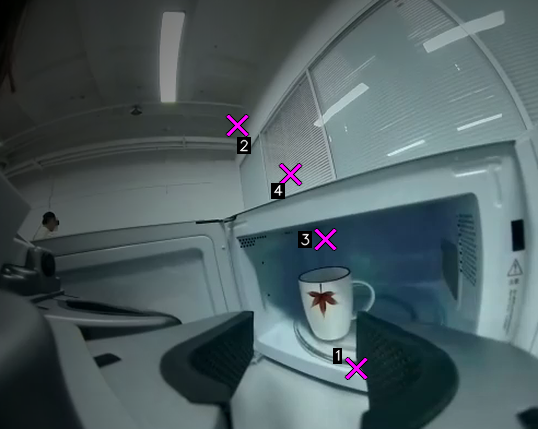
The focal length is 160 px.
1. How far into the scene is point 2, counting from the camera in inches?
119
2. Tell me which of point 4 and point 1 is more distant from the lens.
point 4
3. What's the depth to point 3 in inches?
16
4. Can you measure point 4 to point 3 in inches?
51
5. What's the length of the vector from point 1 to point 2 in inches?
138
